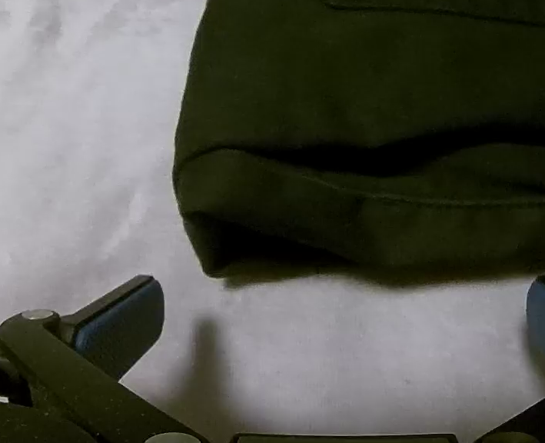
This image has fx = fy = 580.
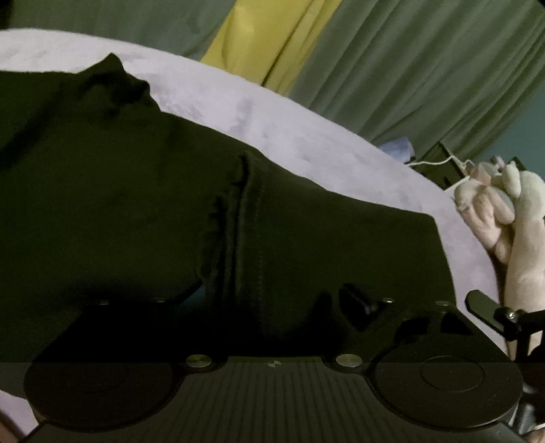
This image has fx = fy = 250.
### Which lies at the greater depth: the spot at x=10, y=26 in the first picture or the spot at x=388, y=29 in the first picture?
spot at x=10, y=26 in the first picture

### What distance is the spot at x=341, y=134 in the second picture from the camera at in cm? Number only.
41.2

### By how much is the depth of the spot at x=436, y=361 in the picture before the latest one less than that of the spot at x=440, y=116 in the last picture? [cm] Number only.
87.0

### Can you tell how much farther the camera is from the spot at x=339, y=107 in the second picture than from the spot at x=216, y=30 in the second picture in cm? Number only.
36.9

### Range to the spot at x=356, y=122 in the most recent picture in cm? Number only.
111.5

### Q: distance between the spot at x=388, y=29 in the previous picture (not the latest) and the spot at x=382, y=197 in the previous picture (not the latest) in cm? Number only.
5.6

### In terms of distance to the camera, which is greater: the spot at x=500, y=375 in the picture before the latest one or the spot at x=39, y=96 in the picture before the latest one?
spot at x=39, y=96 in the picture before the latest one

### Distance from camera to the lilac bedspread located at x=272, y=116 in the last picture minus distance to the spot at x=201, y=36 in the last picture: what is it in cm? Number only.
-37.8

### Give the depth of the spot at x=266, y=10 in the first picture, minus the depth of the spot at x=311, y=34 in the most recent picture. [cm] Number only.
-59.1

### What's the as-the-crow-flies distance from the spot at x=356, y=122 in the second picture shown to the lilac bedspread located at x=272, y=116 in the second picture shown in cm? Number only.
95.0

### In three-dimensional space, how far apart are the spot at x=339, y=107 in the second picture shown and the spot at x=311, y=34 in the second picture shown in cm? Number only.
38.2

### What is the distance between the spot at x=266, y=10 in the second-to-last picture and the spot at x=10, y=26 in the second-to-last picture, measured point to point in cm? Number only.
23.0

